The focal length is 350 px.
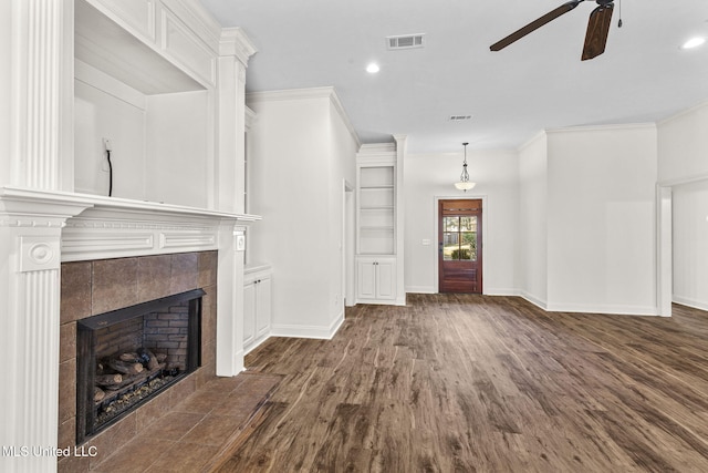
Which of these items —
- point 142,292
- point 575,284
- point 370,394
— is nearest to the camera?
point 142,292

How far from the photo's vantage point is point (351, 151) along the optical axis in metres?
5.86

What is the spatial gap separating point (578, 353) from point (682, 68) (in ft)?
10.3

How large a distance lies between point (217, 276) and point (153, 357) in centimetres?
77

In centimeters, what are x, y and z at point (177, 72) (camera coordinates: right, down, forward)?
(-125, -116, 250)

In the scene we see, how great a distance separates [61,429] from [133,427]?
1.58ft

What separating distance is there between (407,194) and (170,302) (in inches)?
229

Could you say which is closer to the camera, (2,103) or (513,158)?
(2,103)

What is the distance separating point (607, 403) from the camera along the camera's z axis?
2.59m

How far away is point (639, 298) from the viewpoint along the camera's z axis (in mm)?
5449

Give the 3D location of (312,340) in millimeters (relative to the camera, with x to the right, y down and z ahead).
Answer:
(-477, 1196, 4055)

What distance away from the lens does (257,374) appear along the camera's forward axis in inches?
118

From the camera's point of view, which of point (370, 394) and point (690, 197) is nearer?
point (370, 394)

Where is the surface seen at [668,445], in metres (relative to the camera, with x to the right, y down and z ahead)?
(1.85, 1.23, 2.07)

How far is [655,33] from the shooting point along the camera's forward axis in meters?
2.99

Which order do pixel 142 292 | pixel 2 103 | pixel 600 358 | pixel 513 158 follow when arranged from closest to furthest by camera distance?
1. pixel 2 103
2. pixel 142 292
3. pixel 600 358
4. pixel 513 158

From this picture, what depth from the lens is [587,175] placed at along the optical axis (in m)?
5.56

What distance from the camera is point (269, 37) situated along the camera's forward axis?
3041 mm

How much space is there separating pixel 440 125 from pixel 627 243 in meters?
3.42

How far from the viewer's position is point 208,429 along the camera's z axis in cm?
215

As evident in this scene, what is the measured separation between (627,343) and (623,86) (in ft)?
9.68

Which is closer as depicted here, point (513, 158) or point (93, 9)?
point (93, 9)

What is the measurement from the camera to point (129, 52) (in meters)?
2.21
